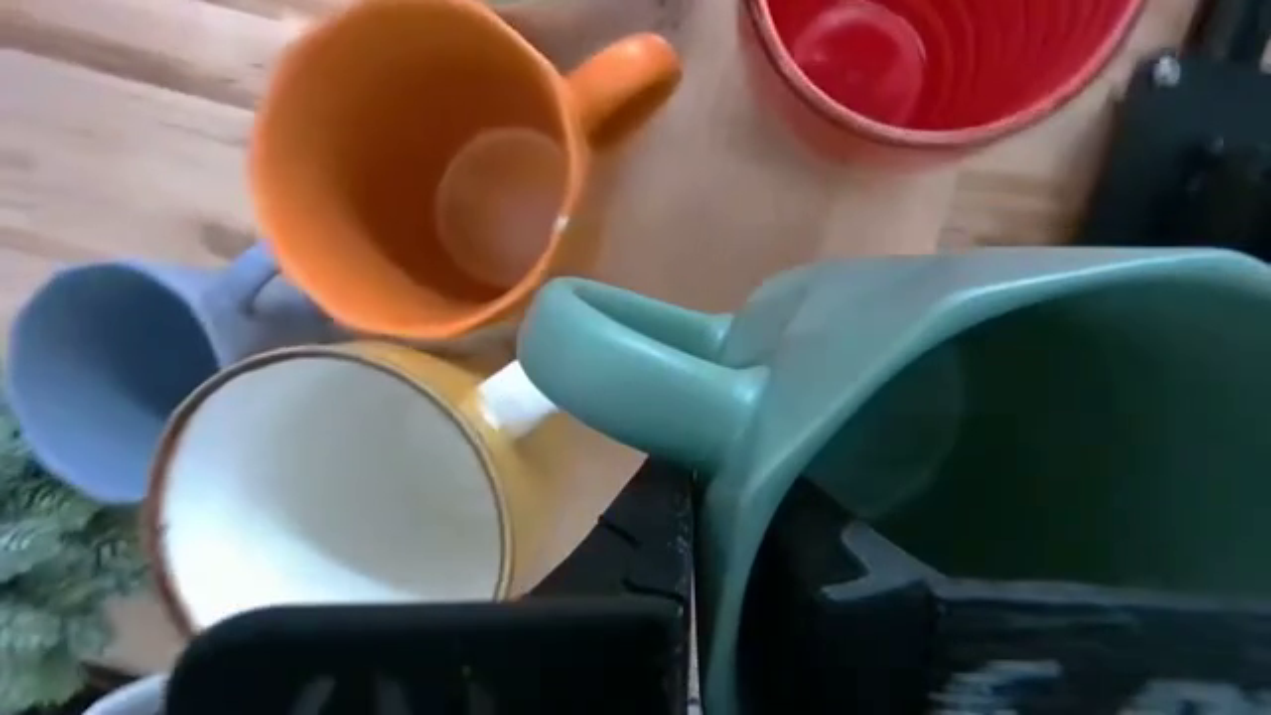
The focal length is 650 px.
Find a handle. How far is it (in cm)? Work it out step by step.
Position in the image: (616, 350)
Edge pixels: (520, 332), (753, 405)
Size in the image = sqrt((753 - 520)^2 + (405 - 332)^2) = 244 px
True size: about 3.7 cm
Distance = focal length * true size / size in the image = 650 * 3.7 / 244 = 9.9 cm
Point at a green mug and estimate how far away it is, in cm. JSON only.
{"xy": [1013, 394], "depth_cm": 12.7}
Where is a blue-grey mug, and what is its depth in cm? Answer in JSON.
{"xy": [130, 328], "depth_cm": 26.3}
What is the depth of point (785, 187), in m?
0.25
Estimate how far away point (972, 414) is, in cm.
13.5
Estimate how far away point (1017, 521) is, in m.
0.13
